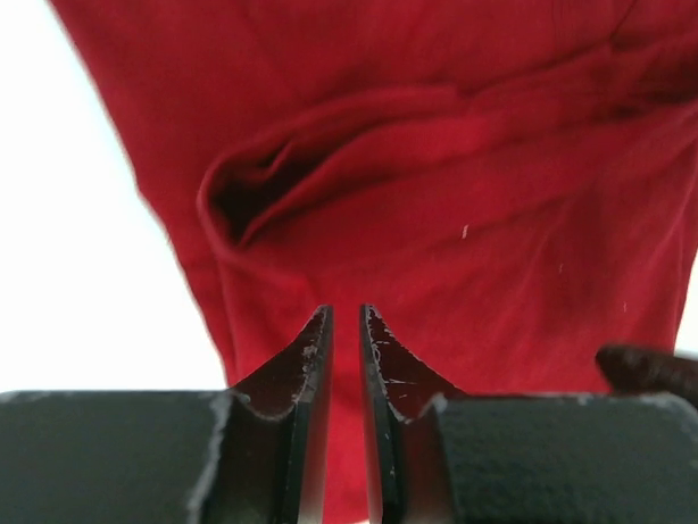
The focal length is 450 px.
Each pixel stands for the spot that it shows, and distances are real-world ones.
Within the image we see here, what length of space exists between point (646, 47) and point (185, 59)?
0.188 meters

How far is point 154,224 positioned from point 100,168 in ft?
0.099

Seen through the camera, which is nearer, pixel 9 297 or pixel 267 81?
pixel 267 81

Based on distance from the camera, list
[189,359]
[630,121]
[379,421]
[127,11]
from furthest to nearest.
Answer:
1. [189,359]
2. [630,121]
3. [127,11]
4. [379,421]

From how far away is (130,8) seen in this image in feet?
0.523

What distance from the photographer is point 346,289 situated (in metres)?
0.194

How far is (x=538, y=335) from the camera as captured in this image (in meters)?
0.217

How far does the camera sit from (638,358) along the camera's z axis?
0.179 m

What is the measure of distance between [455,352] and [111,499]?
0.195 meters

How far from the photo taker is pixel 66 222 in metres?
0.187

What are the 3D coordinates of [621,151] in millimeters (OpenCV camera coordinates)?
(117, -48, 188)

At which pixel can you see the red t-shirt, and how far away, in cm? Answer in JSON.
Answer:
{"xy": [458, 135], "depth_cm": 17.8}

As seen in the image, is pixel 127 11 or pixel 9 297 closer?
pixel 127 11

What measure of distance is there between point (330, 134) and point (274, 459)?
0.469 feet

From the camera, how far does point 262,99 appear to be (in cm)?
17.1

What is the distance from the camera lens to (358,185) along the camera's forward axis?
0.595ft

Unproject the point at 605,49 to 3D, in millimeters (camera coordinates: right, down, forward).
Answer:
(106, -88, 181)

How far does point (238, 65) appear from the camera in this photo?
0.167 metres
